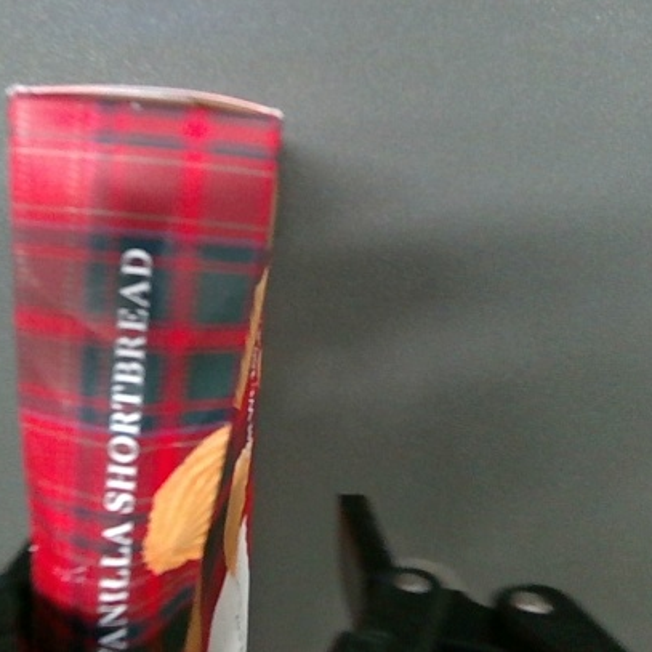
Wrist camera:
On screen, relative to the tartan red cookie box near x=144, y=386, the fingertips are lower.
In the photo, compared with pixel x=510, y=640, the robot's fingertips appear higher.
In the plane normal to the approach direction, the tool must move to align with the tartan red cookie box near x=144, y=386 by 4 mm left and 53 mm up.
